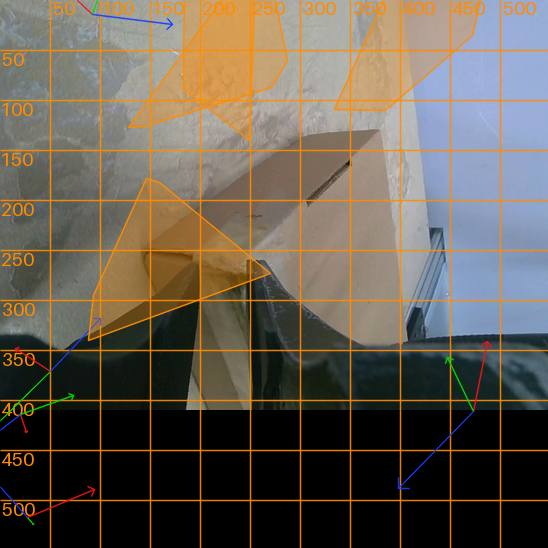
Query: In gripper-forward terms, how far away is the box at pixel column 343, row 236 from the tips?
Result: Around 0.054 metres
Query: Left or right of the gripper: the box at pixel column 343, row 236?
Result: Right
